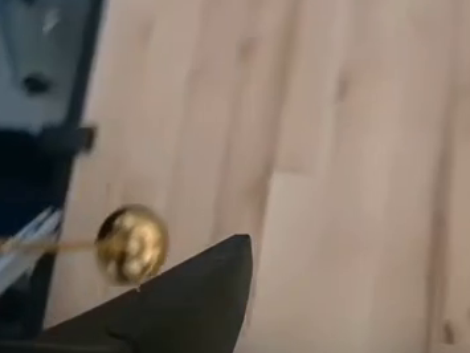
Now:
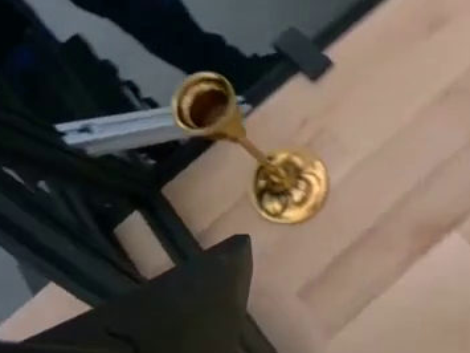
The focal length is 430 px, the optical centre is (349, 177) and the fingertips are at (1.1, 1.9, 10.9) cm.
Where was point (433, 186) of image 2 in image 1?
[234, 153]
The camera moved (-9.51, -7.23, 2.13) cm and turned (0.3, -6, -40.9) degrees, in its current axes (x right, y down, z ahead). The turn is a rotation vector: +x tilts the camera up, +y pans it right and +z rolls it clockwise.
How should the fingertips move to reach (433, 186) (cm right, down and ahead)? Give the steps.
Match in image 1: (234, 153)
Lens distortion: small
Without the rotation = (234, 153) rotated by (-0.3, 6, 40.9) degrees = (319, 103)
Shift in x = 319 - 433 = -114 px
Pixels from centre = 319 - 349 = -30 px
Depth = (focal length * move right - pixels from centre * move ahead) / shift = (430 * (-9.51) - (-30) * 2.13) / (-114) = (-4089.3 - (-63.9)) / (-114) = -4025.4 / (-114) = 35.3 cm
Right of the camera = (x - centre x) * depth / focal length = (433 - 349) * 35.3 / 430 = 6.9 cm
Down from the camera = (y - centre y) * depth / focal length = (186 - 177) * 35.3 / 430 = 0.7 cm
From the fingertips = (right, down, depth) - fingertips = (6.9, 0.7, 35.3) - (1.1, 1.9, 10.9) = (5.8, -1.2, 24.4) cm
Between the fingers? no
